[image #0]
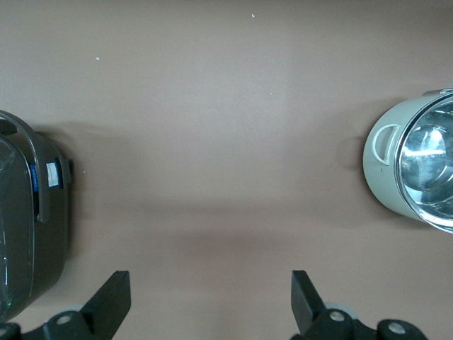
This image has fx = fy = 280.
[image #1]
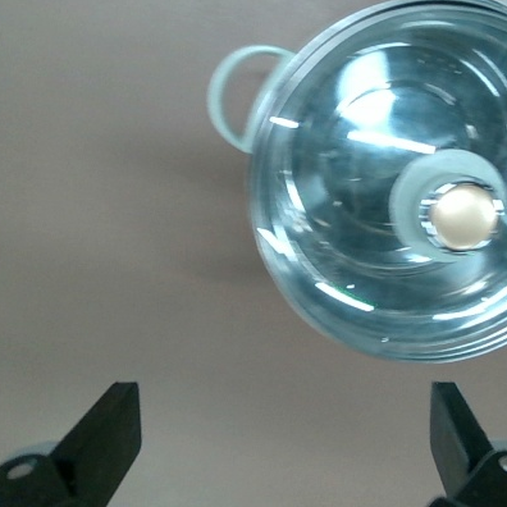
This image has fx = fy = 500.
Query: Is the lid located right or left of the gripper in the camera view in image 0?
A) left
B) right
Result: A
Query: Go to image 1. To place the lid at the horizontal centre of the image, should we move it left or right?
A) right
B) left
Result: B
